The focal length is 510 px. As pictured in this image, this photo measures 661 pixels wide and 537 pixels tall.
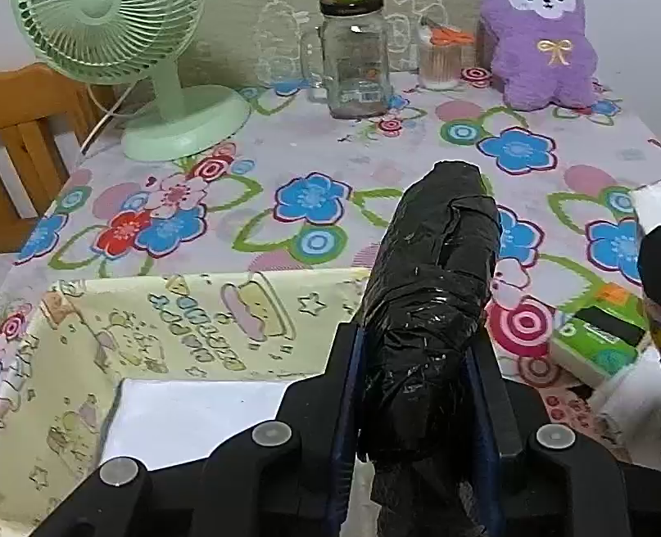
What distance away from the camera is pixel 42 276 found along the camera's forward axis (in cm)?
43.7

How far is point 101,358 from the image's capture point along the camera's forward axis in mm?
301

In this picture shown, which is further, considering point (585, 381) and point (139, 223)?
point (139, 223)

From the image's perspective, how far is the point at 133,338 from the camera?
291 mm

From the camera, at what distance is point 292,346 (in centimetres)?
28.3

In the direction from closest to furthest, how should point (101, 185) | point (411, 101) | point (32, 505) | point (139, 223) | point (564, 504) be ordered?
point (564, 504) < point (32, 505) < point (139, 223) < point (101, 185) < point (411, 101)

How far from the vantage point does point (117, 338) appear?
0.29m

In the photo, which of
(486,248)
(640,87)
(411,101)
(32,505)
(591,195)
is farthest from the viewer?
(640,87)

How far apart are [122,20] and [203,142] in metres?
0.19

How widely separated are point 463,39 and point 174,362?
47.0 cm

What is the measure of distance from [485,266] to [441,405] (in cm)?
3.7

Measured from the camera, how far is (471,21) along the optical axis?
61.2cm

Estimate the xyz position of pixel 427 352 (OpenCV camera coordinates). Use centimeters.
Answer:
(1.9, 1.8, 10.2)

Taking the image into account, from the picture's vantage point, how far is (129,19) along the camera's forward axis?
0.41 metres

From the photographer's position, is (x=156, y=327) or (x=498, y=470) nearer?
(x=498, y=470)

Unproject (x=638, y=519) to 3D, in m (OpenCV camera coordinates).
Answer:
(0.044, 0.040, 0.059)

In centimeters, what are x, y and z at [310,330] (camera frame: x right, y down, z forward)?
(-1.1, 3.4, 27.3)

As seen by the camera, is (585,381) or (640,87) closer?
(585,381)

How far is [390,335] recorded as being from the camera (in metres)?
0.11

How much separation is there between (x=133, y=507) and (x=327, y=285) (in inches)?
7.59

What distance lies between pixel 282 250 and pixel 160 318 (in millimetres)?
160

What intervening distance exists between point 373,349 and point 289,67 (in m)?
0.64

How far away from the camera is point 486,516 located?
0.239ft
